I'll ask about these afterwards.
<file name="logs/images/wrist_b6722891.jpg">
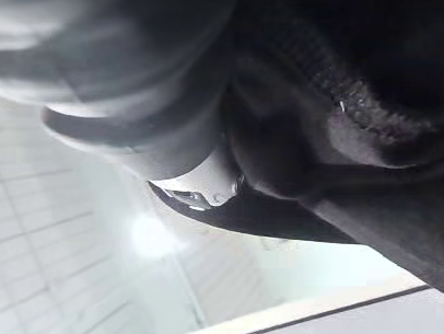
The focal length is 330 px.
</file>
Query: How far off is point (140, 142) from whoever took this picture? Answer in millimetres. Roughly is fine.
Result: about 72 millimeters
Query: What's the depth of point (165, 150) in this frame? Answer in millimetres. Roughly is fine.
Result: about 76 millimeters
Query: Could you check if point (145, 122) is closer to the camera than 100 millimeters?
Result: yes
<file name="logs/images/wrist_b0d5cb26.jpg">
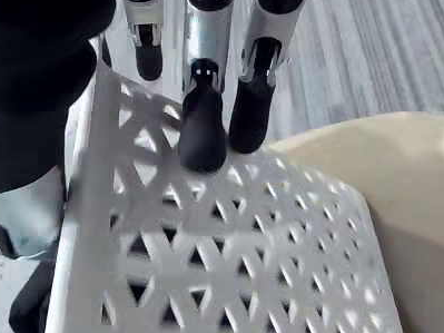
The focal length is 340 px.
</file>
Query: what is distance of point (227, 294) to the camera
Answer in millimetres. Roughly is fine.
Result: about 101 millimeters
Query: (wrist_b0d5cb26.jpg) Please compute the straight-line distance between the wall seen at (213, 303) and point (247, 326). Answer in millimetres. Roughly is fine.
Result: about 14 millimeters
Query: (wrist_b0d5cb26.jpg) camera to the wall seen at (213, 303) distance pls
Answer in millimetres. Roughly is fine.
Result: about 95 millimeters
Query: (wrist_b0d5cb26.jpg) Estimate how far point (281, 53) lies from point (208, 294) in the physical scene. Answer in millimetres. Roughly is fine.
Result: about 89 millimeters
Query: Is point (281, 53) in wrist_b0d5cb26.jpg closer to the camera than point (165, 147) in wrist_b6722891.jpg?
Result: no
